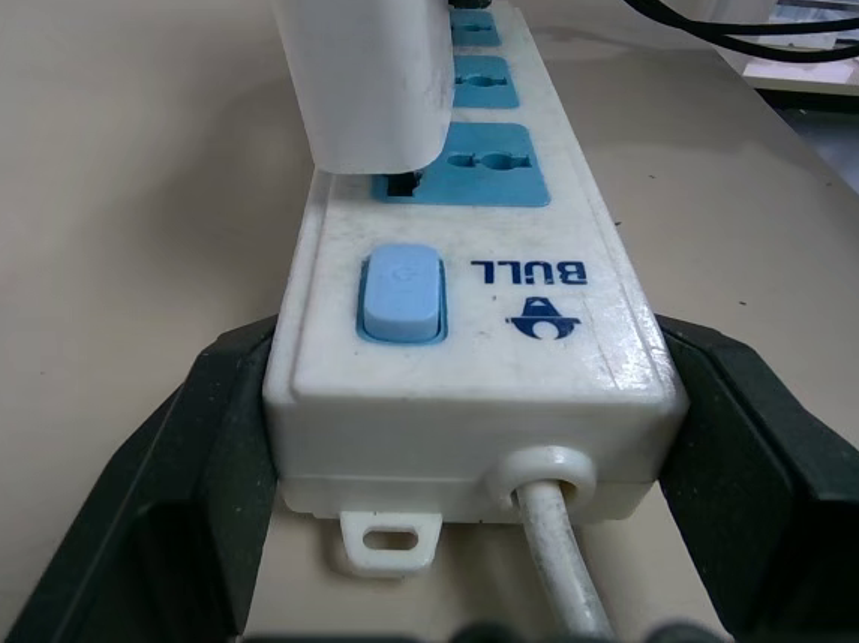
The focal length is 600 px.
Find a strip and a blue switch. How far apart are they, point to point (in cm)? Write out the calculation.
Strip: pixel (477, 328), depth ≈ 8.6 cm
Blue switch: pixel (401, 296), depth ≈ 8.5 cm
Offset in the image plane ≈ 1.2 cm
Depth offset = 8.6 - 8.5 = 0.1 cm
Straight-line distance = √(offset in the image plane² + depth offset²) = √(1.2² + 0.1²) = 1.2 cm
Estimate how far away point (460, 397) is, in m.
0.08
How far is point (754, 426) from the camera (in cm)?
6.7
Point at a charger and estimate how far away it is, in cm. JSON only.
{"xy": [357, 44], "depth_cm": 8.0}
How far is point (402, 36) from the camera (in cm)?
8.0
